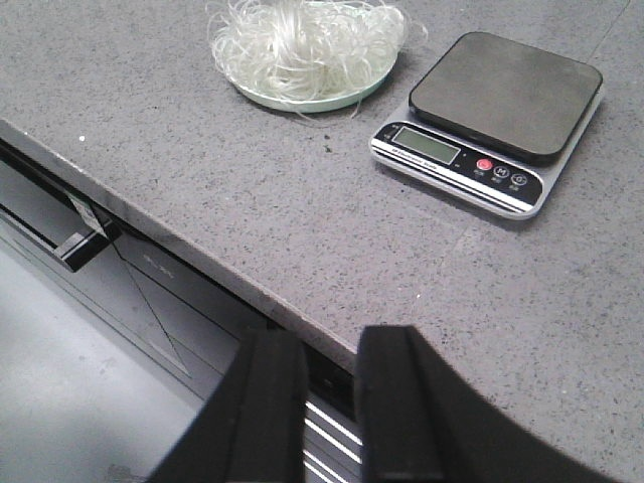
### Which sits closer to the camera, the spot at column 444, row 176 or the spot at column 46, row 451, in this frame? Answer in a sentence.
Checking the spot at column 444, row 176 against the spot at column 46, row 451, the one with less depth is the spot at column 444, row 176.

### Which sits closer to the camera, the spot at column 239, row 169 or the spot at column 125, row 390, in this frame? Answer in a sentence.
Checking the spot at column 239, row 169 against the spot at column 125, row 390, the one with less depth is the spot at column 239, row 169.

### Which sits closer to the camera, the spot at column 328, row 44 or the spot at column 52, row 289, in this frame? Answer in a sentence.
Checking the spot at column 328, row 44 against the spot at column 52, row 289, the one with less depth is the spot at column 328, row 44.

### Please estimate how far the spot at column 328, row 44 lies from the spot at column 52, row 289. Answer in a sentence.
The 3D distance between the spot at column 328, row 44 and the spot at column 52, row 289 comes to 1218 millimetres.

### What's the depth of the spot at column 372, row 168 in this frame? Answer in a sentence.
From the look of it, the spot at column 372, row 168 is 434 millimetres from the camera.

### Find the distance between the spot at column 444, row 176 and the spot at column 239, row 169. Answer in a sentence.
The spot at column 444, row 176 and the spot at column 239, row 169 sit about 175 millimetres from each other.

